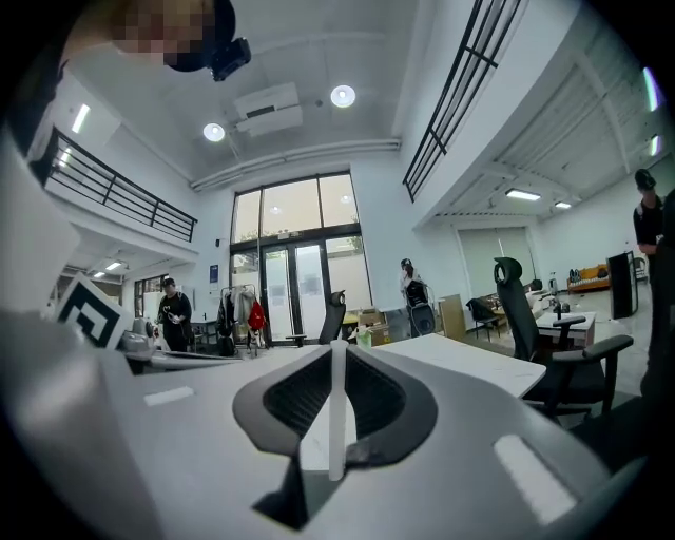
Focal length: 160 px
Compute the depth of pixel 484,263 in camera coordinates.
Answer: roughly 3.08 m
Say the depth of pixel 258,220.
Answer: roughly 3.85 m
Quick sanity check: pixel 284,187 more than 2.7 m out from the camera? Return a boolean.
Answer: true
